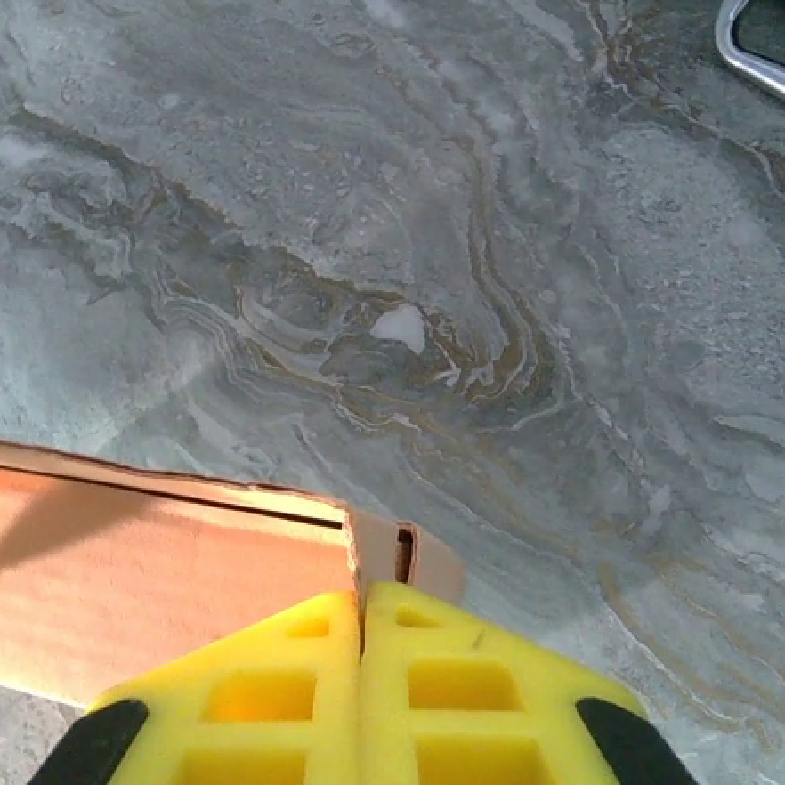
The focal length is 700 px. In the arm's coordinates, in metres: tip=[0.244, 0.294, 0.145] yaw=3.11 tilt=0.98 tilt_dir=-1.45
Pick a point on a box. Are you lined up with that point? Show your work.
Box: at (52, 574)
Spot straight below the gripper: (457, 694)
Gap right in the image ≈ -0.060 m
Gap up in the image ≈ 0.014 m
Image right, in the arm's axes = (cos(yaw), sin(yaw)) = (cos(3.11), sin(3.11)) = (-1.000, 0.032)
Image up, in the arm's axes = (-sin(yaw), cos(yaw)) = (-0.032, -1.000)
Move = gap right × image right + gap up × image up = -0.060 × (-1.000, 0.032) + 0.014 × (-0.032, -1.000) = (0.060, -0.016) m
New position = tip + move = (0.244, 0.294) + (0.060, -0.016) = (0.304, 0.278) m
Distance to move = √(0.060² + (-0.016)²) = 0.062 m
Lined up (within 0.02 m)? 0.062 ≥ 0.02, so no
